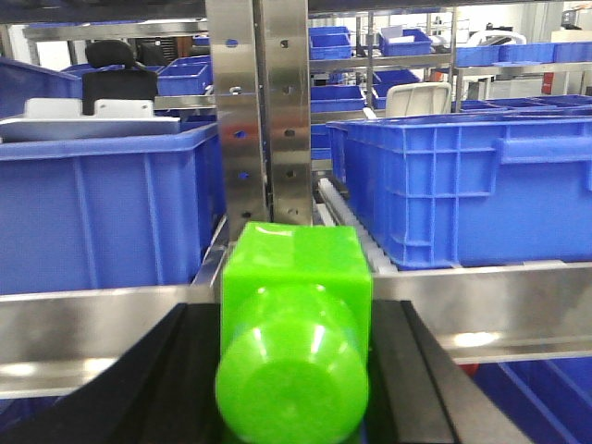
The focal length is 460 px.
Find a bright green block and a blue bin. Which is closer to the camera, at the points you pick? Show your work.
Bright green block: pixel (292, 378), depth ≈ 7.8 cm
Blue bin: pixel (104, 213), depth ≈ 43.7 cm
Compare the depths: 7.8 < 43.7
Closer: bright green block
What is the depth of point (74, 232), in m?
0.438
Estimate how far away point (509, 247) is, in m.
0.506
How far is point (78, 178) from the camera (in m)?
0.417
